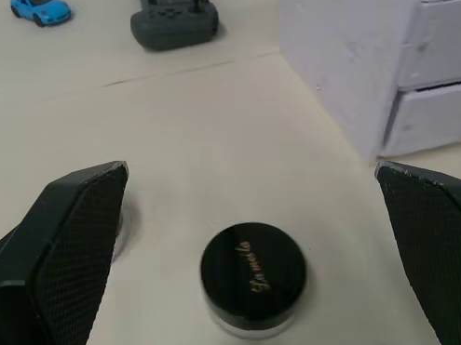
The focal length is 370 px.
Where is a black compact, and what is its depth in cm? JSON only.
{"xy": [253, 267], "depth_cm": 17.7}
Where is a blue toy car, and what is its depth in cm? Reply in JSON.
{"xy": [34, 6], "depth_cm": 45.5}
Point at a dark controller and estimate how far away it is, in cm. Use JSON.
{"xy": [177, 18], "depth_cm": 38.0}
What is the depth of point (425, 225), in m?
0.079
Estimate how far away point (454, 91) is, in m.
0.215
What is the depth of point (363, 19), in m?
0.218
